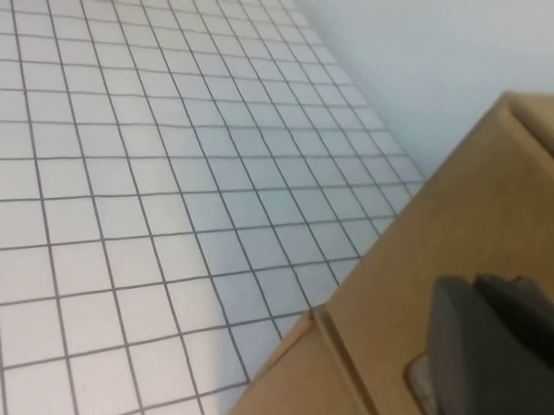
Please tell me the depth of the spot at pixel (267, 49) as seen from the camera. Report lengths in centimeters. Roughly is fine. 76 cm
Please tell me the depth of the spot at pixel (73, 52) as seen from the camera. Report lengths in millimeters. 603 mm
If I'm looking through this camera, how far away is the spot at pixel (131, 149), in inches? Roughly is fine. 21 in
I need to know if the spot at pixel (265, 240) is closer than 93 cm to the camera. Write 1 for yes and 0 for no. 1
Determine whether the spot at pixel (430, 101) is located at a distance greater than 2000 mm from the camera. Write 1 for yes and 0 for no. 0
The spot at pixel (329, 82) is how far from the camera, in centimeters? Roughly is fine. 76 cm
